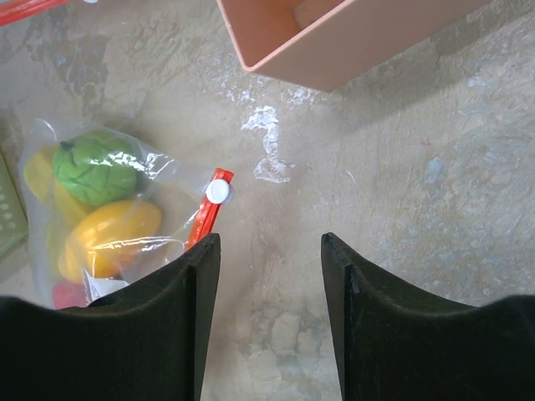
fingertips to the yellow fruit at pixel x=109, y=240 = 0.21 m
